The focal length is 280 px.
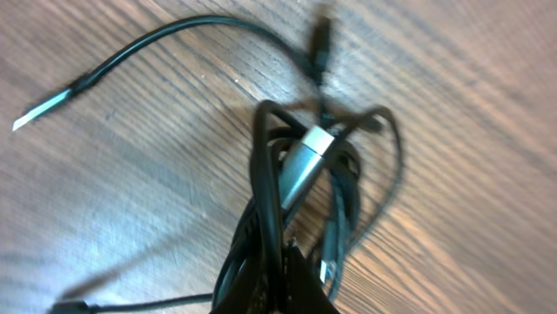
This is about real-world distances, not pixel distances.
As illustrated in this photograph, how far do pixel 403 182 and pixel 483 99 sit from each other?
0.081 m

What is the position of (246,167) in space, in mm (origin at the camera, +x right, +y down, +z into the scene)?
(-21, 7, 182)

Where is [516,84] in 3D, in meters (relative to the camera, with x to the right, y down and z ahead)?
(0.169, -0.052, 0.199)

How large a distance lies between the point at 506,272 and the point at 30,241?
0.358 meters

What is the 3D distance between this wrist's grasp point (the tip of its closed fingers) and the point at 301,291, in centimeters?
3.4

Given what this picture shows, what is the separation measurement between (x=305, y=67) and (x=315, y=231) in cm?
11.1

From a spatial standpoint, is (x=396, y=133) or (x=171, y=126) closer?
(x=171, y=126)

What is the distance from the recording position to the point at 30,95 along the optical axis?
0.502 ft

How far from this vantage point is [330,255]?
0.640ft

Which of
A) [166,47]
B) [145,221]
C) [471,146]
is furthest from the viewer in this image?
[471,146]

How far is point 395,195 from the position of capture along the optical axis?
0.205 metres

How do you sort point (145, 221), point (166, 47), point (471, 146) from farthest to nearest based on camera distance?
1. point (471, 146)
2. point (145, 221)
3. point (166, 47)

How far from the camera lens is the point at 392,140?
7.63 inches

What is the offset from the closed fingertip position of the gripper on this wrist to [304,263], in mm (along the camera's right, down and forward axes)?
(8, -5, -19)

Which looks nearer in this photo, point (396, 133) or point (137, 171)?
point (137, 171)

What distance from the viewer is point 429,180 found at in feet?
0.677

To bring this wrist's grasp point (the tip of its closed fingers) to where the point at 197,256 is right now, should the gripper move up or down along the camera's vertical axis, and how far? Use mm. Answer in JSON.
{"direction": "down", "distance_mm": 33}

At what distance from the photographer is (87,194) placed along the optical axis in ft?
0.557

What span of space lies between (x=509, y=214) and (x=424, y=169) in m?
0.092

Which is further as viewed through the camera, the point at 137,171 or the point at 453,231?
the point at 453,231

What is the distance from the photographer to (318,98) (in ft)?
0.586

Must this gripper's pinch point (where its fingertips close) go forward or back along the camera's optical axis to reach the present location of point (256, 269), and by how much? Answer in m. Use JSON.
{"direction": "back", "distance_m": 0.023}

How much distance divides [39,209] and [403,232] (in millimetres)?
243

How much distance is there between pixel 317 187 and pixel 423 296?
13.9 centimetres

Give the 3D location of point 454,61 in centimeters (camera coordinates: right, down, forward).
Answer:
(11.7, -6.4, 18.8)

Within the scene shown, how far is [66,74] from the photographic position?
0.502 feet

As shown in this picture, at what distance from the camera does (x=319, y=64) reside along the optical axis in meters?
0.174
